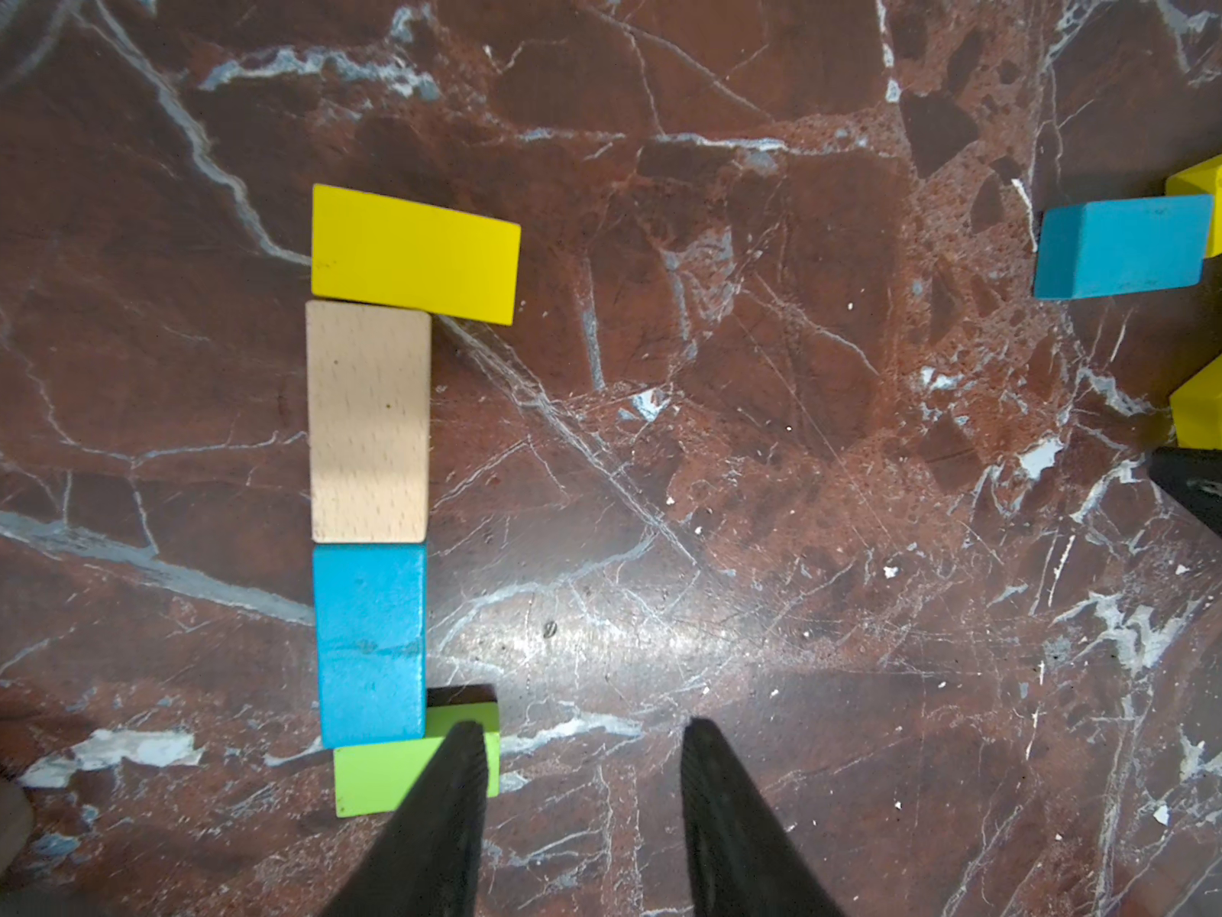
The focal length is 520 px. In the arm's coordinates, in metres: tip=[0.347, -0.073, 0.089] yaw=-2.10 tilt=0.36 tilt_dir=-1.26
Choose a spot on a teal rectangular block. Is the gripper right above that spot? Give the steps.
Teal rectangular block: pixel (1120, 247)
Spot straight below the gripper: (526, 570)
Error right in the picture ≈ 0.209 m
Error up in the picture ≈ 0.098 m
Picture right, in the arm's axes = (cos(yaw), sin(yaw)) = (cos(-2.10), sin(-2.10)) = (-0.505, -0.863)
Picture up, in the arm's axes = (-sin(yaw), cos(yaw)) = (0.863, -0.505)
Move = error right × picture right + error up × picture up = 0.209 × (-0.505, -0.863) + 0.098 × (0.863, -0.505) = (-0.021, -0.230) m
Goal = tip + move = (0.347, -0.073) + (-0.021, -0.230) = (0.326, -0.303) m
Length of the move = √((-0.021)² + (-0.230)²) = 0.231 m
Lined up (within 0.02 m)? 0.231 ≥ 0.02, so no
